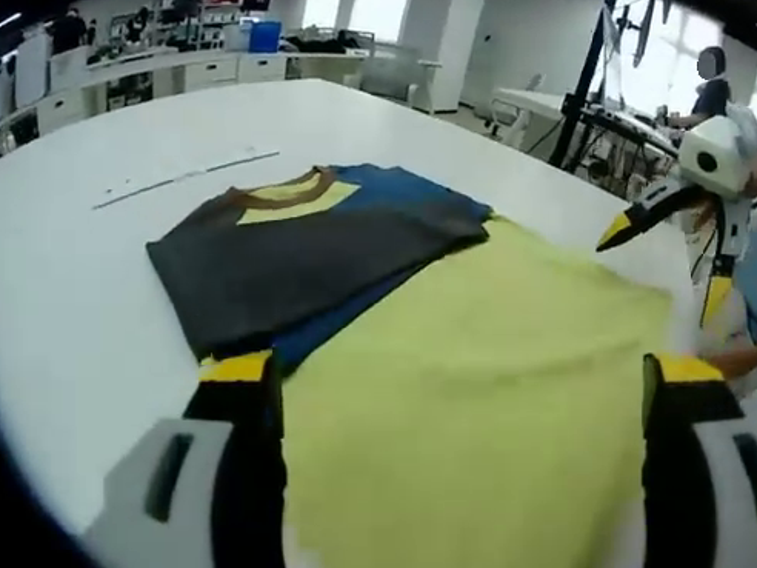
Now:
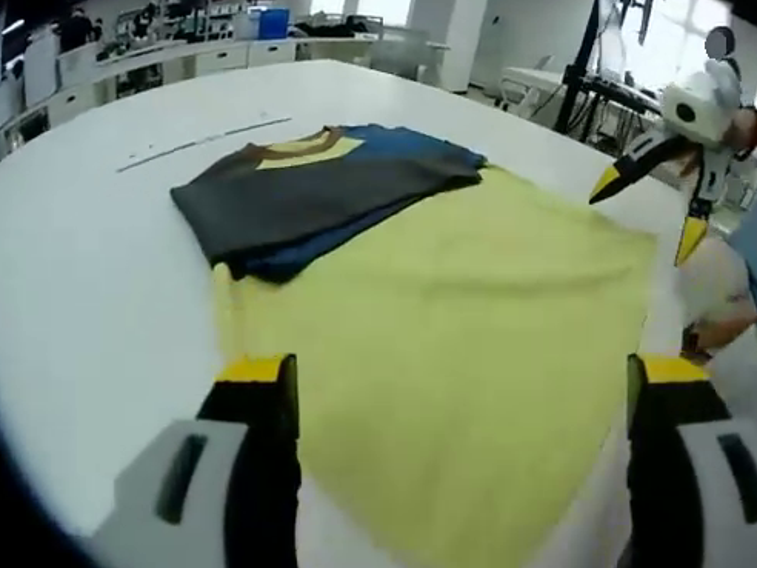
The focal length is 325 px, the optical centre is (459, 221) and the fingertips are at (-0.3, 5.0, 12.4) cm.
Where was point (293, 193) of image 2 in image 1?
[281, 259]
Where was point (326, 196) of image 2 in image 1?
[319, 264]
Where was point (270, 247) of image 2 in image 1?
[260, 335]
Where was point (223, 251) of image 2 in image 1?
[206, 340]
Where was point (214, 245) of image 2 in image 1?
[195, 327]
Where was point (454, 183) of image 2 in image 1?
[460, 244]
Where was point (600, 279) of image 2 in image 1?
[612, 349]
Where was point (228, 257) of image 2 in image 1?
[213, 348]
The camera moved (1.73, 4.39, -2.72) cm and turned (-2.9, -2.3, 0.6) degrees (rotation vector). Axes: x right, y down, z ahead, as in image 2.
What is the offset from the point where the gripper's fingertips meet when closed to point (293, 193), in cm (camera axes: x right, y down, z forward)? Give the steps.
Same point in image 1: (281, 259)
Lens distortion: too large to triangulate
Depth ≈ 26.2 cm
Right of the camera ≈ -14.8 cm
Down from the camera ≈ -2.5 cm
Offset = (right, down, depth) - fingertips = (-14.8, -2.5, 26.2) - (-0.3, 5.0, 12.4) = (-14.5, -7.5, 13.8) cm
Between the fingers? no
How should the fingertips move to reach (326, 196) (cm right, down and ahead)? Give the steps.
Same point in image 1: (319, 264)
Lens distortion: too large to triangulate
Depth ≈ 26.9 cm
Right of the camera ≈ -11.7 cm
Down from the camera ≈ -2.2 cm
Offset = (right, down, depth) - fingertips = (-11.7, -2.2, 26.9) - (-0.3, 5.0, 12.4) = (-11.4, -7.2, 14.5) cm
Between the fingers? no
